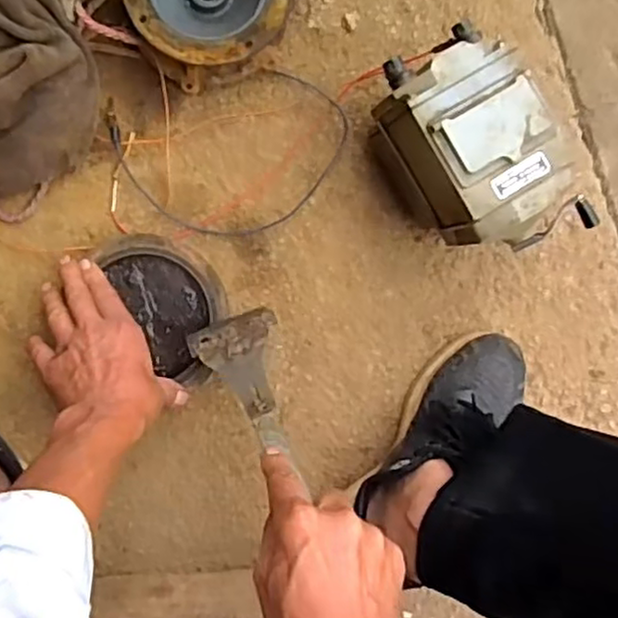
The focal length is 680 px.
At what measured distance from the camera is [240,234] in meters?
0.645

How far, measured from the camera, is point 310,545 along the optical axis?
41.4cm

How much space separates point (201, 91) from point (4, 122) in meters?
0.181

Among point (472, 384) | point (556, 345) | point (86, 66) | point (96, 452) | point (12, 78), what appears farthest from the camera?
point (556, 345)

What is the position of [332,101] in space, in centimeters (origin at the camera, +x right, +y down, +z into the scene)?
(2.2, -20.0, 64.8)

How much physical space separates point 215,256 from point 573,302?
0.362 m

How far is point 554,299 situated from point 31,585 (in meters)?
0.552

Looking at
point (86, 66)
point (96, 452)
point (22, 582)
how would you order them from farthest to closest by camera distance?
point (86, 66) > point (96, 452) > point (22, 582)

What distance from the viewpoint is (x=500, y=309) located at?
0.699 m

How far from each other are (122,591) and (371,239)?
0.399m

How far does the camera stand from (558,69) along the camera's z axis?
701 millimetres

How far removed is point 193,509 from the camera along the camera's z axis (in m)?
0.653

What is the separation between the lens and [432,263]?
68.5 centimetres

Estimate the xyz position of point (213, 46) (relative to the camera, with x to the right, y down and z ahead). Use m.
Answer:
(-0.082, -0.225, 0.568)

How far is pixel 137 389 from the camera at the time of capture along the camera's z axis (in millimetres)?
499

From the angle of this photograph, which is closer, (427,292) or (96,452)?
(96,452)

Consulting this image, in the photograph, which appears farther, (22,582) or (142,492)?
(142,492)

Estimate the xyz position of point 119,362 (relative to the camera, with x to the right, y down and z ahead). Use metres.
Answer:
(-0.145, 0.041, 0.516)

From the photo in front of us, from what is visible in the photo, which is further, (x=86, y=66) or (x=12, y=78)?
(x=86, y=66)

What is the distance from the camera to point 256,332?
593 mm

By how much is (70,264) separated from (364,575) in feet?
1.129

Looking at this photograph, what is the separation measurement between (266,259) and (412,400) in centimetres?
19.5

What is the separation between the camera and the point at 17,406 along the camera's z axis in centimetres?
62.1
